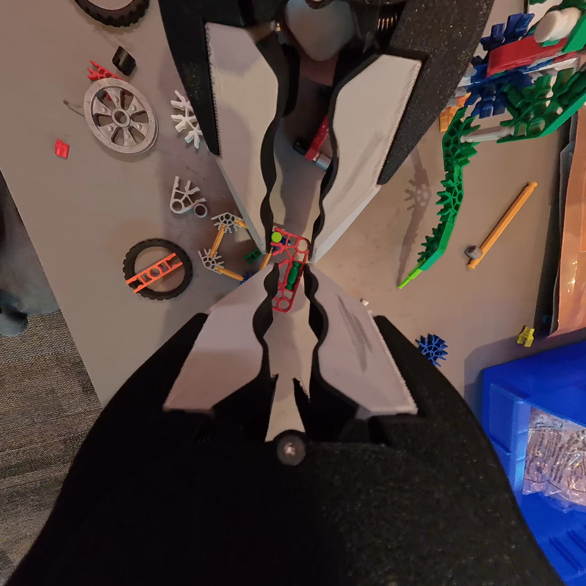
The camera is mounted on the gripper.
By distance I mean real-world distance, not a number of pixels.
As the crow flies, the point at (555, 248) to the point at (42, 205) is 42.5 cm.
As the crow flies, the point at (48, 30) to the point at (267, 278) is 19.2 cm.
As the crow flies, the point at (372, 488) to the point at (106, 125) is 21.8 cm.
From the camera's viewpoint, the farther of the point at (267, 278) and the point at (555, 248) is the point at (555, 248).
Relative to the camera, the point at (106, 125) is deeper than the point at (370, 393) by 8.4 cm.
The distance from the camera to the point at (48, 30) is 14.1 cm.
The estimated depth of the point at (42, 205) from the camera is 16.1 cm.
